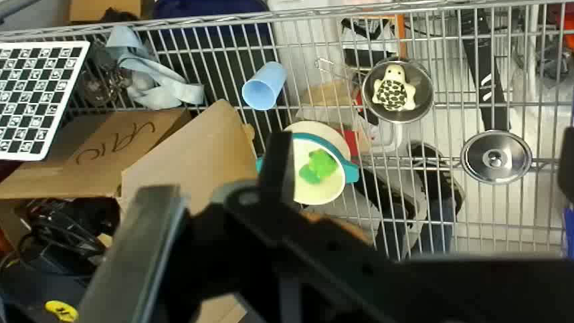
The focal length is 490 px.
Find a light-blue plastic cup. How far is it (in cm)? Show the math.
Position in the image: (264, 87)
Edge pixels: (249, 79), (280, 92)
Apparent span = √((280 − 249)² + (92 − 79)²) = 34 px
Actual span ≈ 4.6 cm
Depth = focal length × actual span / apparent span = 490 × 4.6 / 34 = 66.3 cm
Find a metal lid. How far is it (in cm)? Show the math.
Position in the image: (482, 159)
Edge pixels: (461, 157), (532, 157)
Apparent span = 532 − 461 = 71 px
Actual span ≈ 9.7 cm
Depth = focal length × actual span / apparent span = 490 × 9.7 / 71 = 66.9 cm
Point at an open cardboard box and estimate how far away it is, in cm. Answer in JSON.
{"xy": [60, 172], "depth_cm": 71.4}
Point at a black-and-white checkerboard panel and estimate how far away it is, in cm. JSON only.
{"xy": [0, 95], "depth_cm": 77.8}
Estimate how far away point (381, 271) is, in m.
0.081
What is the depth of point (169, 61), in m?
0.783
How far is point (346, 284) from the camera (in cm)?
7.9
